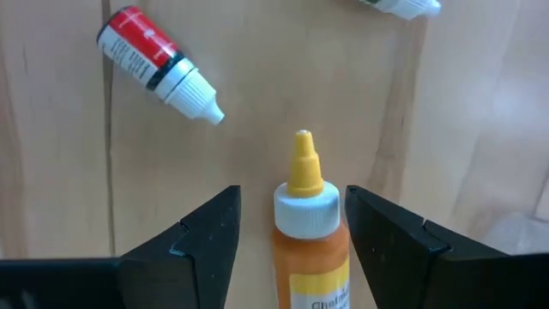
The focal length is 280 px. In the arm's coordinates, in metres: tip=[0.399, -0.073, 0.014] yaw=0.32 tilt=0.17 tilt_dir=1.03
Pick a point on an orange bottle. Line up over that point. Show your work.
Orange bottle: pixel (306, 232)
Spot straight below the gripper: (300, 201)
Error right in the picture ≈ 0.000 m
Error up in the picture ≈ -0.009 m
Picture right, in the arm's axes = (cos(yaw), sin(yaw)) = (cos(0.32), sin(0.32)) = (0.949, 0.315)
Picture up, in the arm's axes = (-sin(yaw), cos(yaw)) = (-0.315, 0.949)
Move = error right × picture right + error up × picture up = 0.000 × (0.949, 0.315) + (-0.009) × (-0.315, 0.949) = (0.003, -0.009) m
Target = tip + move = (0.399, -0.073) + (0.003, -0.009) = (0.402, -0.082) m
Distance to move = √(0.003² + (-0.009)²) = 0.009 m
Lined up to begin with (within 0.02 m)? 0.009 < 0.02, so yes
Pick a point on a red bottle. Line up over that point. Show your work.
Red bottle: pixel (154, 56)
Spot straight below the gripper: (300, 201)
Error right in the picture ≈ -0.051 m
Error up in the picture ≈ 0.054 m
Picture right, in the arm's axes = (cos(yaw), sin(yaw)) = (cos(0.32), sin(0.32)) = (0.949, 0.315)
Picture up, in the arm's axes = (-sin(yaw), cos(yaw)) = (-0.315, 0.949)
Move = error right × picture right + error up × picture up = -0.051 × (0.949, 0.315) + 0.054 × (-0.315, 0.949) = (-0.065, 0.035) m
Target = tip + move = (0.399, -0.073) + (-0.065, 0.035) = (0.334, -0.038) m
Distance to move = √((-0.065)² + 0.035²) = 0.074 m
Lined up to begin with (within 0.02 m)? 0.074 ≥ 0.02, so no
